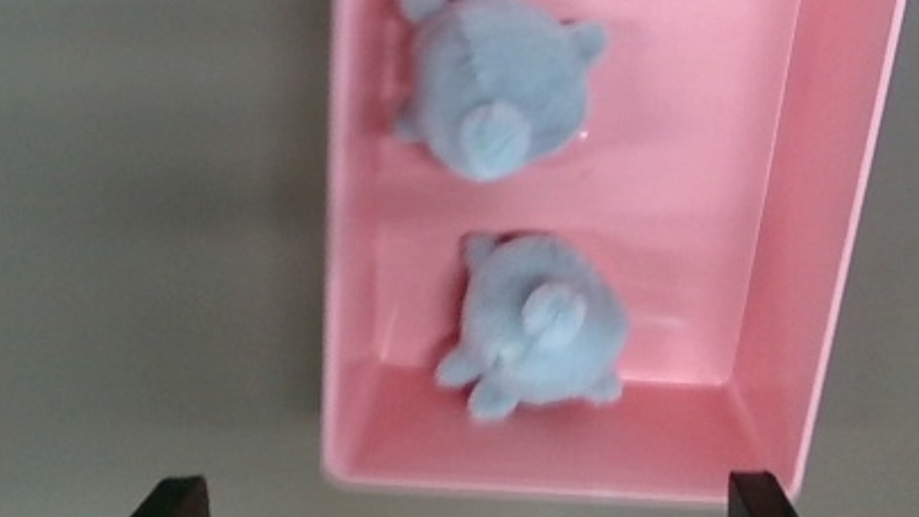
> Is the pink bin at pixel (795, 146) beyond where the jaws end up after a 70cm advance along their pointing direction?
No
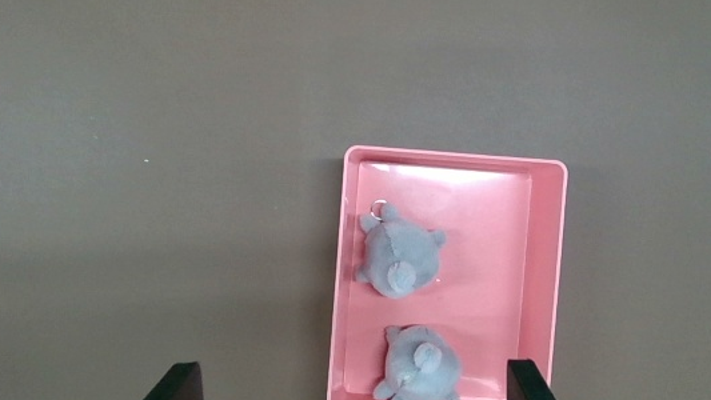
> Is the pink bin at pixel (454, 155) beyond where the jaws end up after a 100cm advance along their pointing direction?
No
